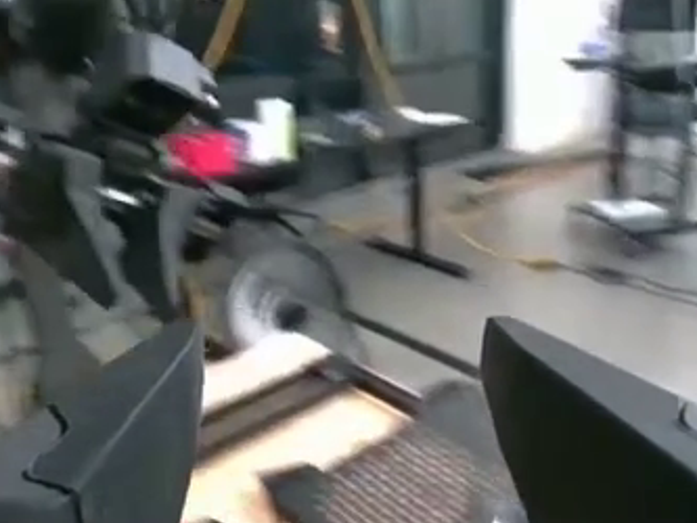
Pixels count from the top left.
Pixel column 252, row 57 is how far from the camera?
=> 419.6cm
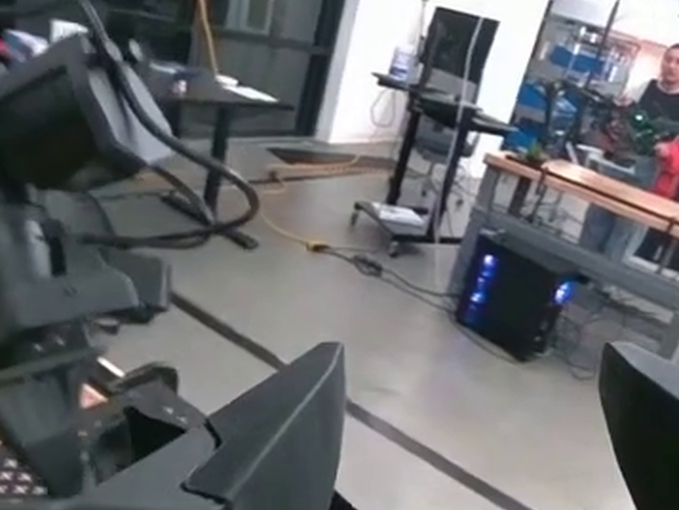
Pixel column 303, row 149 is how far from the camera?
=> 559.5cm
